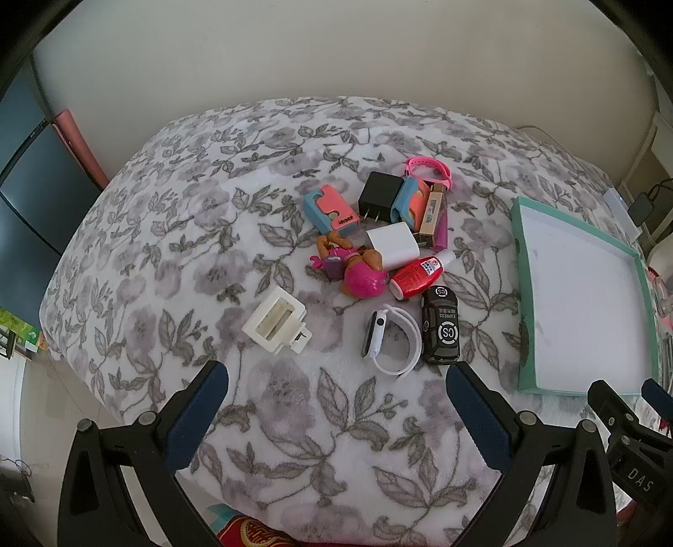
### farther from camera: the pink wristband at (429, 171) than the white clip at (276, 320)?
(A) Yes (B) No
A

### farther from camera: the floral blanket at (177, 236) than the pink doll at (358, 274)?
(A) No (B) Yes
B

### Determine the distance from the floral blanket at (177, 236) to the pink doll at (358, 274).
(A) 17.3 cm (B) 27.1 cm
B

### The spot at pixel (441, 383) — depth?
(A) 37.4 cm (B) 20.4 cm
B

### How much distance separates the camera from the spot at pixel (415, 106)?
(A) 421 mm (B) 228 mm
A

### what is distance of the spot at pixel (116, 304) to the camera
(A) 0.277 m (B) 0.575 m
A

